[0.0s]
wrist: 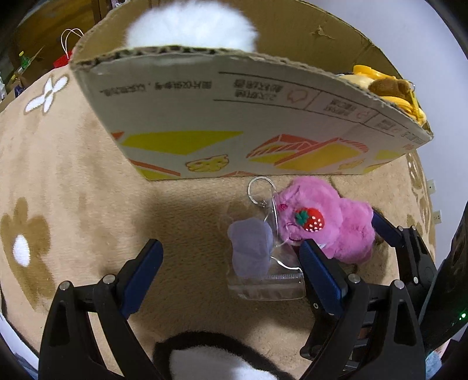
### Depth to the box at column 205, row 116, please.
roughly 6.4 cm

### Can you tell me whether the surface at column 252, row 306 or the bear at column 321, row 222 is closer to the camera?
the bear at column 321, row 222

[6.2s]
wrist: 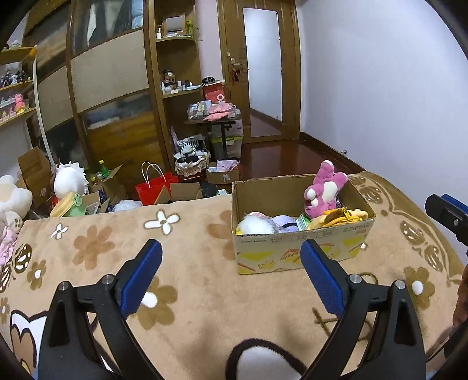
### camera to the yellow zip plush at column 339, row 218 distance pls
roughly 24.1 cm

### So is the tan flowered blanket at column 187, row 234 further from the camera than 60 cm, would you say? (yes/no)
no

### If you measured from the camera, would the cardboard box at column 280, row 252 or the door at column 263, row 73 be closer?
the cardboard box

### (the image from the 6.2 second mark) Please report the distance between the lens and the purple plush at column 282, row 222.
roughly 32.9 cm

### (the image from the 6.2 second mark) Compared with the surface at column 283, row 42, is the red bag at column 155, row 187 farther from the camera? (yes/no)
no

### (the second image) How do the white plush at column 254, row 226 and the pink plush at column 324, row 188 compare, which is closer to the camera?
the white plush

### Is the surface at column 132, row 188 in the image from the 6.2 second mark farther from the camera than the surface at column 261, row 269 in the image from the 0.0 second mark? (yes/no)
yes

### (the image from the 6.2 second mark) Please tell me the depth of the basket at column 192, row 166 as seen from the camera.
roughly 125.1 cm

